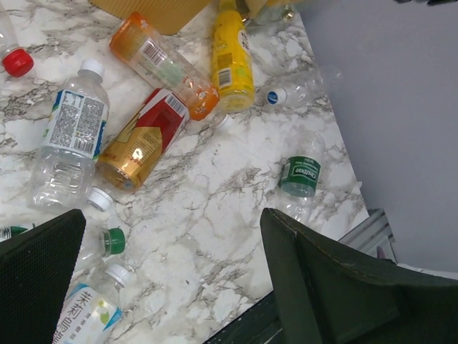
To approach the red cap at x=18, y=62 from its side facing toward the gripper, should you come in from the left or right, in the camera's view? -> right
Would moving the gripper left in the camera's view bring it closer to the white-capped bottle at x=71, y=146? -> yes
